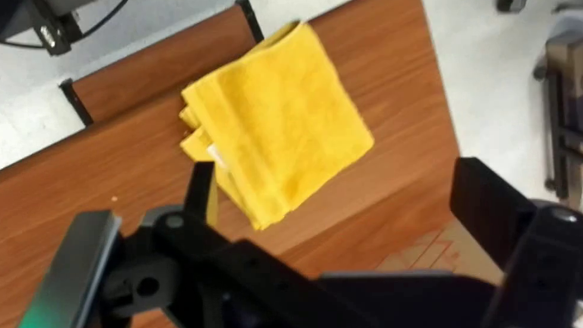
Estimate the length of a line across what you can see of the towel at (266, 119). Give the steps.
Actual size ≈ 17.2 cm
Edge pixels: (232, 63), (312, 194)
Size in pixels = sqrt((312 - 232)^2 + (194 - 63)^2) = 153 px
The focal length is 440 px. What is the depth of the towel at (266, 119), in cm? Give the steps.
Distance = focal length * actual size / size in pixels = 440 * 17.2 / 153 = 49.5 cm
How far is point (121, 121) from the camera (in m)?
0.45
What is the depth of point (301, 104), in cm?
47.3
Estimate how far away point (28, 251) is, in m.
0.46
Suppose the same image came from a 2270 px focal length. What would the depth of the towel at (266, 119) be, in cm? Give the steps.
Distance = focal length * actual size / size in pixels = 2270 * 17.2 / 153 = 255.2 cm
